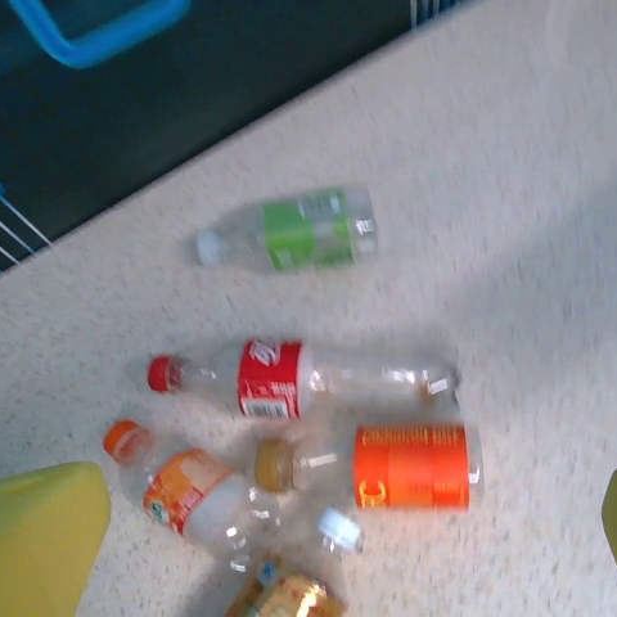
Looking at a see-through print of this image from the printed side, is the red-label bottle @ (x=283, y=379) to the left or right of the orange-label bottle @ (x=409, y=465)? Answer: left
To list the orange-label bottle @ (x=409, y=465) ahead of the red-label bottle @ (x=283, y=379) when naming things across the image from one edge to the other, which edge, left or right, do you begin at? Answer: right
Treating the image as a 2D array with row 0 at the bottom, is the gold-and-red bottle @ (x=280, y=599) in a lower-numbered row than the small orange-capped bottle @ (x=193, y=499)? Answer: yes
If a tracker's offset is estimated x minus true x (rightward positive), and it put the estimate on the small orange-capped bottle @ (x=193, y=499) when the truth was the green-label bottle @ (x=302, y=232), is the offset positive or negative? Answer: negative
